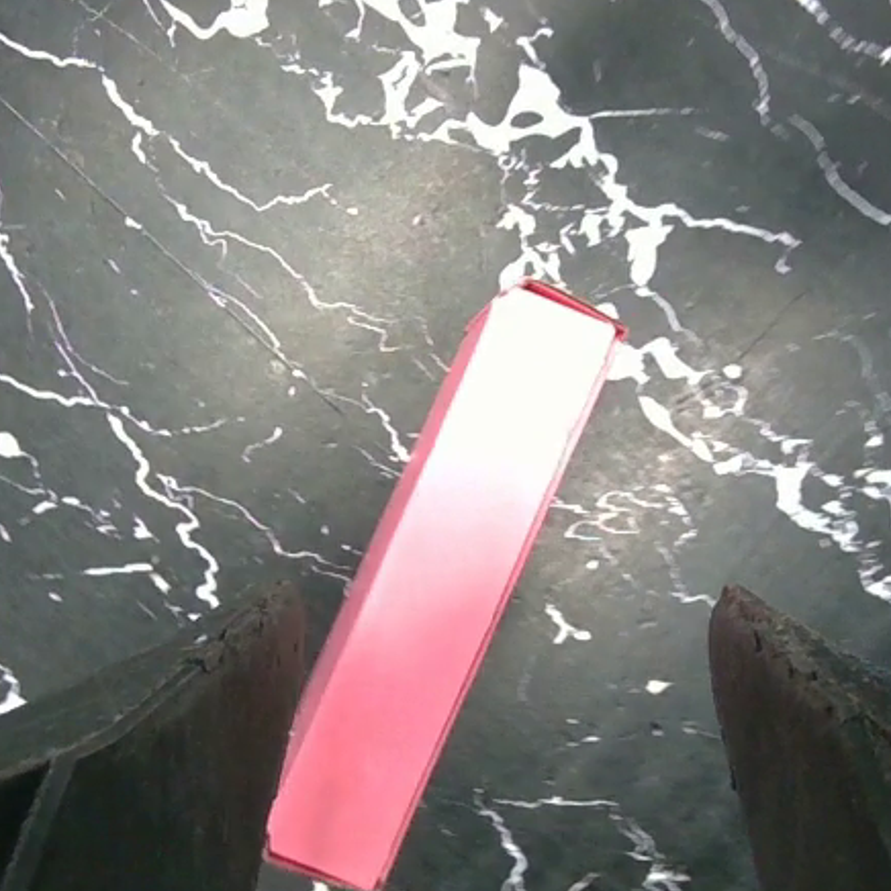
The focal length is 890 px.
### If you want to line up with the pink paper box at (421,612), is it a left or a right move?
Left.

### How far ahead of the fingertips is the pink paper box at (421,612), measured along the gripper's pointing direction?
14 millimeters.

